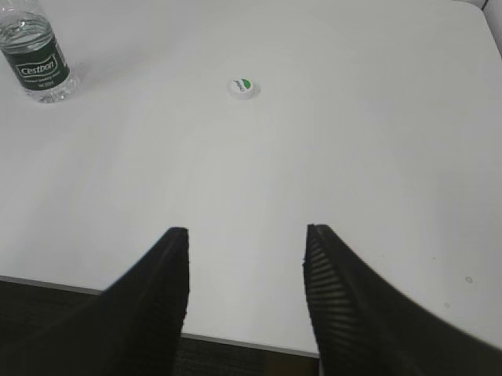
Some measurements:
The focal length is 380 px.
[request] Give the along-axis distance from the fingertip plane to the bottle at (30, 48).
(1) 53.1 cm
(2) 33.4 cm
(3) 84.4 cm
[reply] 2
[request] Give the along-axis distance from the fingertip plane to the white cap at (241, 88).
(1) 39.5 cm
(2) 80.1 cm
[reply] 1
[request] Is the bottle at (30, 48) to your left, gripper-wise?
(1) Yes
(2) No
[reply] 1
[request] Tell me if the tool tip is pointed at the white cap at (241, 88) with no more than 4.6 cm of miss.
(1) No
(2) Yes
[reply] 2
